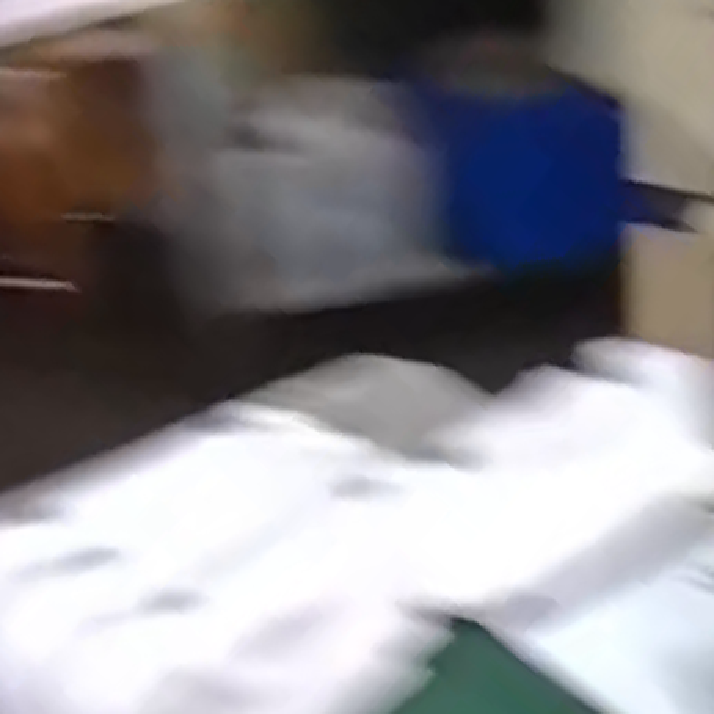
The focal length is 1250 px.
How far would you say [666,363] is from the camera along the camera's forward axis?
0.933 metres

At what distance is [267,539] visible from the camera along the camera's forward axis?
2.393 feet

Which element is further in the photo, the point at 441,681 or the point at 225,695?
the point at 441,681

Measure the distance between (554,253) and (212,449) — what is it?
2.025 meters

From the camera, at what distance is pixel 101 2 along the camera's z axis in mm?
2759

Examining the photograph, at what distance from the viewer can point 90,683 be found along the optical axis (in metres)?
0.619

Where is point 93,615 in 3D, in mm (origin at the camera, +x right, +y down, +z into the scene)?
(-139, 136, 651)

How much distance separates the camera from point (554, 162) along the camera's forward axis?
106.68 inches

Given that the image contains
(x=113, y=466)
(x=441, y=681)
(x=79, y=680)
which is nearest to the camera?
(x=79, y=680)

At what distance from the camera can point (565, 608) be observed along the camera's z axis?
795 mm

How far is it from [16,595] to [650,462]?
1.466 feet

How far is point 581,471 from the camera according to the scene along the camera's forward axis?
0.868 meters

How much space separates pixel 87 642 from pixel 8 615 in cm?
5.3

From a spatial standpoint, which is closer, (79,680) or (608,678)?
(79,680)

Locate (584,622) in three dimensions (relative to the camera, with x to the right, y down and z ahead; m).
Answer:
(0.139, 0.163, 0.784)

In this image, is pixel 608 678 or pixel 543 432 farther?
pixel 543 432

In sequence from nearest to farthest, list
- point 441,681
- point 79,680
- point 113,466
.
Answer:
point 79,680, point 441,681, point 113,466

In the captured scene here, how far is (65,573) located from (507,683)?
25.4cm

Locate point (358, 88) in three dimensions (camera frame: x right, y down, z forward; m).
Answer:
(0.003, -0.632, 2.928)

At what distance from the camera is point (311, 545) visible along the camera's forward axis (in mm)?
708

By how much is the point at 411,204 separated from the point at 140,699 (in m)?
2.416

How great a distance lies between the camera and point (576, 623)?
30.87 inches

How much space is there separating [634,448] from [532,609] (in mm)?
160
